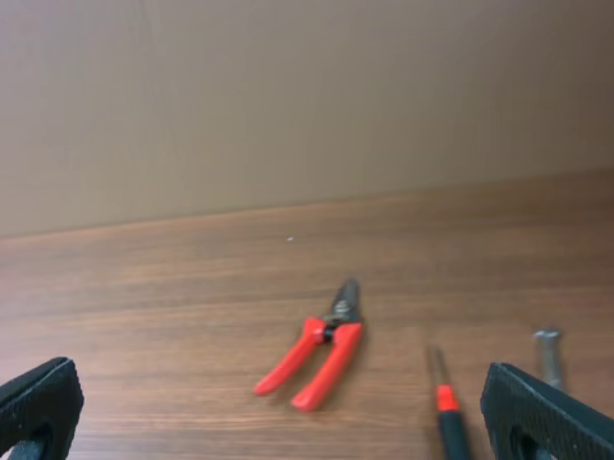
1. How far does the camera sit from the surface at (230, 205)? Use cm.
Somewhere near 64 centimetres.
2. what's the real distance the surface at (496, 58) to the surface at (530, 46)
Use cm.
Estimated: 4 centimetres.
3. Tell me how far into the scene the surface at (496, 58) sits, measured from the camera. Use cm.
About 54 centimetres.
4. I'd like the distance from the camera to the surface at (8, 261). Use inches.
The camera is 23 inches from the surface at (8, 261).
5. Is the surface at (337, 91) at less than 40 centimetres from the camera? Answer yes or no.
no
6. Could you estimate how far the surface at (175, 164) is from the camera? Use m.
About 0.61 metres from the camera.
